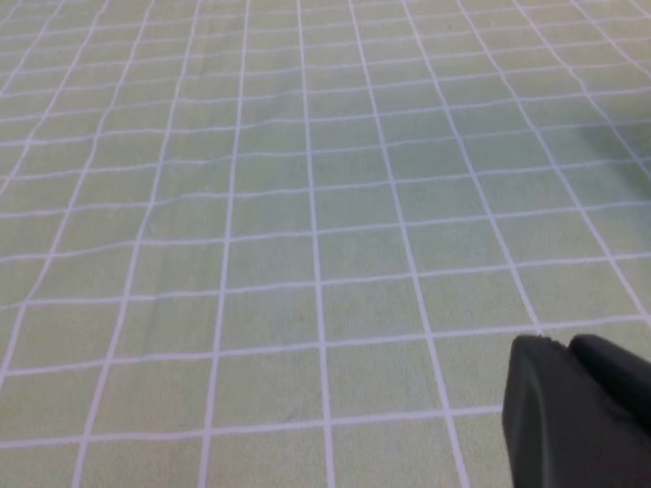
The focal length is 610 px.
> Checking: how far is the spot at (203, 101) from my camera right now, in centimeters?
50.4
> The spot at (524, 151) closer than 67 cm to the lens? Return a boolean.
true
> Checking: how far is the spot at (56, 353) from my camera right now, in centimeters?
31.4
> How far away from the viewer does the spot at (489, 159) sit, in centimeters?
42.2
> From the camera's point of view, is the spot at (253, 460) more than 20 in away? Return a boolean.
false
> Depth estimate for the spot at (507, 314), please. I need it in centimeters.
31.5
